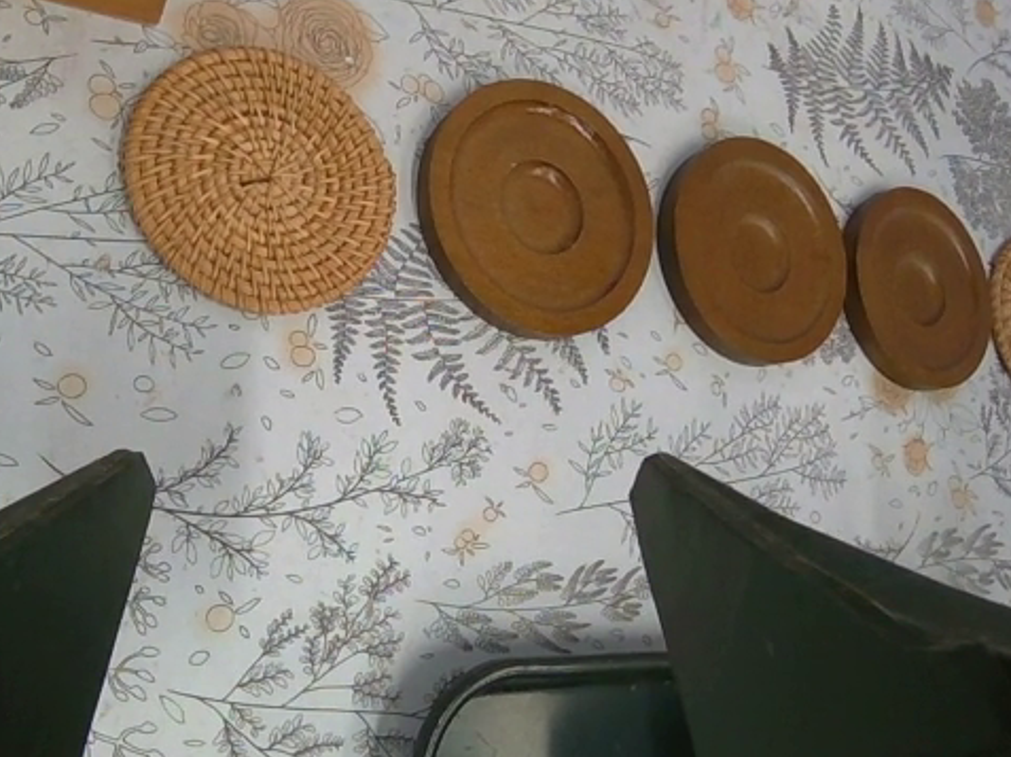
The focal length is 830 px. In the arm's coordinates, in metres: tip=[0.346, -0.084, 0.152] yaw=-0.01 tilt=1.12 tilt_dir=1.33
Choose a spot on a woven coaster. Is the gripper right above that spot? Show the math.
Woven coaster: pixel (261, 179)
Spot straight below the gripper: (216, 494)
Gap right in the picture ≈ 0.010 m
Gap up in the picture ≈ 0.111 m
Picture right, in the arm's axes = (cos(yaw), sin(yaw)) = (cos(-0.01), sin(-0.01)) = (1.000, -0.010)
Picture up, in the arm's axes = (-sin(yaw), cos(yaw)) = (0.010, 1.000)
Move = gap right × picture right + gap up × picture up = 0.010 × (1.000, -0.010) + 0.111 × (0.010, 1.000) = (0.011, 0.111) m
Target = tip + move = (0.346, -0.084) + (0.011, 0.111) = (0.357, 0.027) m
Distance to move = √(0.011² + 0.111²) = 0.112 m
Lined up (within 0.02 m)? 0.112 ≥ 0.02, so no
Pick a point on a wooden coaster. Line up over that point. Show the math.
Wooden coaster: pixel (535, 200)
Spot straight below the gripper: (216, 494)
Gap right in the picture ≈ 0.125 m
Gap up in the picture ≈ 0.122 m
Picture right, in the arm's axes = (cos(yaw), sin(yaw)) = (cos(-0.01), sin(-0.01)) = (1.000, -0.010)
Picture up, in the arm's axes = (-sin(yaw), cos(yaw)) = (0.010, 1.000)
Move = gap right × picture right + gap up × picture up = 0.125 × (1.000, -0.010) + 0.122 × (0.010, 1.000) = (0.126, 0.121) m
Target = tip + move = (0.346, -0.084) + (0.126, 0.121) = (0.472, 0.037) m
Distance to move = √(0.126² + 0.121²) = 0.175 m
Lined up before moving (within 0.02 m)? 0.175 ≥ 0.02, so no
